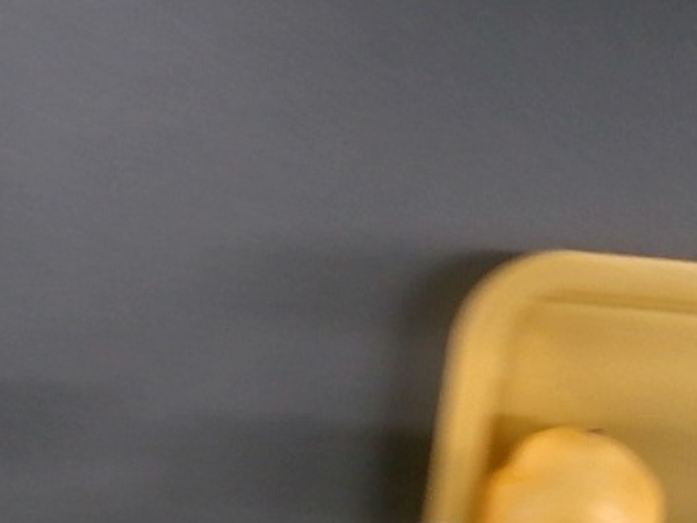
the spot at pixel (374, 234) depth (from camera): 291 mm
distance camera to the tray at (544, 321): 295 mm
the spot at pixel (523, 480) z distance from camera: 273 mm
